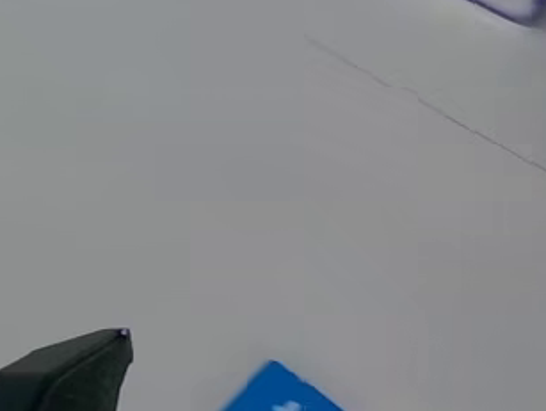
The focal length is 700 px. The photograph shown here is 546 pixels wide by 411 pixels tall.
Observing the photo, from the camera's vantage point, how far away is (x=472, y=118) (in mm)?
305

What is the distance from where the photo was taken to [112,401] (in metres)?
0.097

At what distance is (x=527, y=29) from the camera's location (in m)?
0.343

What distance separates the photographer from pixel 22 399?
0.071m

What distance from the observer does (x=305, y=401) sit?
0.668 feet

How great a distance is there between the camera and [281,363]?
0.223m
